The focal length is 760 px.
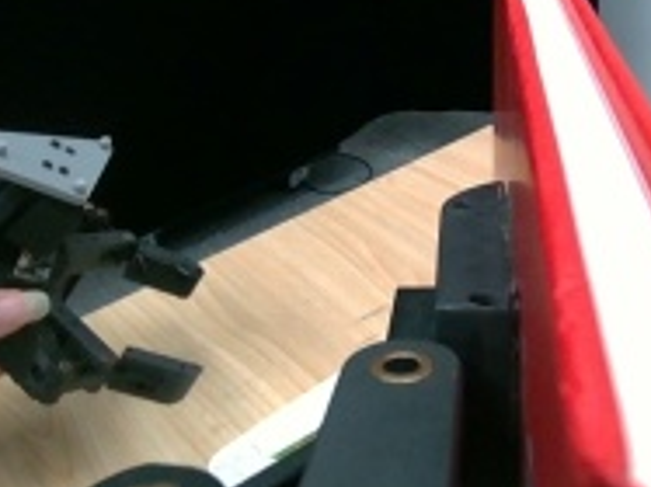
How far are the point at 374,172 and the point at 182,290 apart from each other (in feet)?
4.979

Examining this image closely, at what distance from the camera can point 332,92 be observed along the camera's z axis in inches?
69.21

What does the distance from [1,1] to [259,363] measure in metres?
1.041

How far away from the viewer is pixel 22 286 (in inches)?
15.68

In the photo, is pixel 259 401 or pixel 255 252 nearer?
pixel 259 401

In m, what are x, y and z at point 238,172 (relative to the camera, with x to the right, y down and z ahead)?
(-0.180, -0.159, 1.726)

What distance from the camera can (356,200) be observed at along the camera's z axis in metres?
0.627

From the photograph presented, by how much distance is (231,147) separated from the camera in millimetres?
1677

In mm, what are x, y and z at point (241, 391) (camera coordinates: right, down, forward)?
(-44, 84, 459)

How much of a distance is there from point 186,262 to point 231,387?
0.262 feet

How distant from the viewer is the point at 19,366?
0.377 meters

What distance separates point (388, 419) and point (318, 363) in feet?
1.313

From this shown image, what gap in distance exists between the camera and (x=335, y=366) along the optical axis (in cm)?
45.9

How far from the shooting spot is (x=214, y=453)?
0.422 metres

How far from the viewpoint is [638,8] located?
1692mm

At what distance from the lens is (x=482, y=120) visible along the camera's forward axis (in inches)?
72.89

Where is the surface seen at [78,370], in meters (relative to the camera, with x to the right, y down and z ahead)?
(-0.111, 0.058, 0.385)

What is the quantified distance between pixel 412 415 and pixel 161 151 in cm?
156.6
